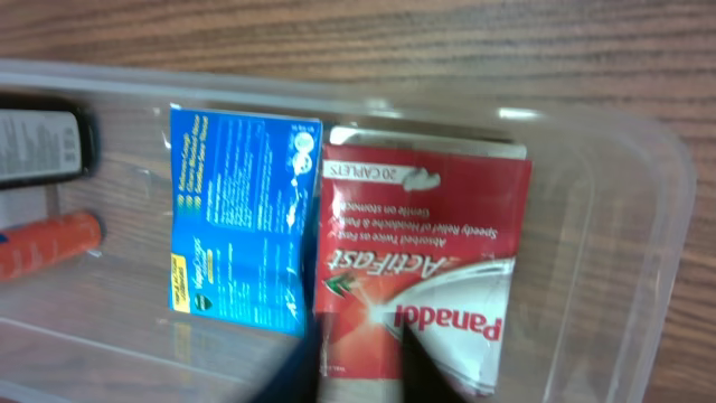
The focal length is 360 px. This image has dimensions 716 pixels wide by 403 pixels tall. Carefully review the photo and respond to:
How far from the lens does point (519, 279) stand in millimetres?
194

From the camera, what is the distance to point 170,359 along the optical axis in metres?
0.26

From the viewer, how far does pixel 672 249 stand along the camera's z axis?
0.17 metres

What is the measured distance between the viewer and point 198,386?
256 mm

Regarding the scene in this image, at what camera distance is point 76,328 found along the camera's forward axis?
27.2cm

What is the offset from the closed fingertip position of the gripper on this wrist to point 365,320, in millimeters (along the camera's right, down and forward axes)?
(4, 10, 39)

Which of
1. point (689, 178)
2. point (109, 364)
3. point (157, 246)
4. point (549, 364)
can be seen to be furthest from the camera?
point (109, 364)

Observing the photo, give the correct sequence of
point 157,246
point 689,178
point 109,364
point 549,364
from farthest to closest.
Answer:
point 109,364
point 157,246
point 549,364
point 689,178

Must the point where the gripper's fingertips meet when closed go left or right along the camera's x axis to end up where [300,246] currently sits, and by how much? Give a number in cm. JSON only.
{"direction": "left", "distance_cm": 2.6}

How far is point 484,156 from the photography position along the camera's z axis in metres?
0.12

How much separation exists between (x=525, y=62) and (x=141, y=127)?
0.732ft

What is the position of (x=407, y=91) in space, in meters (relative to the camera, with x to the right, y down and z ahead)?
(0.027, -0.056, 0.188)

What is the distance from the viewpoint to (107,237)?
24.8 cm

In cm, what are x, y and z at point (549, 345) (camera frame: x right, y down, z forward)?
(10.7, 8.0, 19.7)

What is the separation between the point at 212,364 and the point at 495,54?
0.26 m

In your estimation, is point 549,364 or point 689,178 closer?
point 689,178

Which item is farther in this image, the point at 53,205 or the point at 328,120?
the point at 53,205

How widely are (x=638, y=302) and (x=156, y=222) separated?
0.929 feet

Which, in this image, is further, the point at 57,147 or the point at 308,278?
the point at 57,147

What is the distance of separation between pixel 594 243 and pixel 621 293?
30 mm

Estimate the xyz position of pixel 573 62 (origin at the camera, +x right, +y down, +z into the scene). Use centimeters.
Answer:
(10.3, -6.5, 17.0)

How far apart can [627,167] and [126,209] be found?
29.2cm

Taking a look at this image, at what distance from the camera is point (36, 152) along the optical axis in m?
0.20

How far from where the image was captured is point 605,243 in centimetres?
18.1

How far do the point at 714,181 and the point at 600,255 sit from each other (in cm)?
5.8

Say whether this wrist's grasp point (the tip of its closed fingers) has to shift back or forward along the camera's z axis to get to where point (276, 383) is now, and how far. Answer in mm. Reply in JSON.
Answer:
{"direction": "back", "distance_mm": 34}

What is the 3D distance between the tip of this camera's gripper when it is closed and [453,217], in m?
0.05
